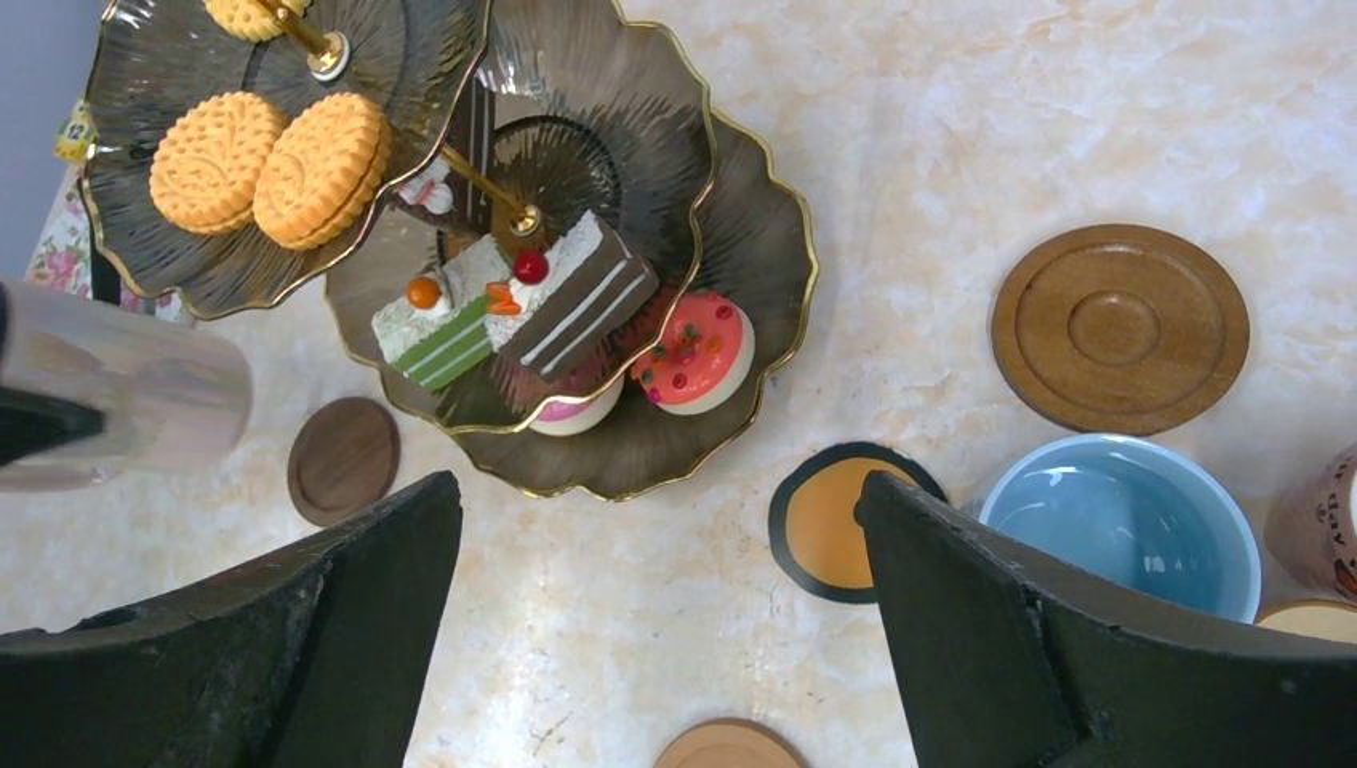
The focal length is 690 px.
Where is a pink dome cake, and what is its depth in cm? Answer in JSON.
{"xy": [696, 352], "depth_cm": 36.1}
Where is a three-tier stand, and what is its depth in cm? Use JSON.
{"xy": [765, 240], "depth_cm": 38.7}
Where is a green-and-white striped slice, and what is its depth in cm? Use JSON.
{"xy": [439, 340], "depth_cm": 28.7}
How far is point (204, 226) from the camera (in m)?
0.210
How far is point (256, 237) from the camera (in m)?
0.209
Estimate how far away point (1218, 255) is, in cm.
34.0
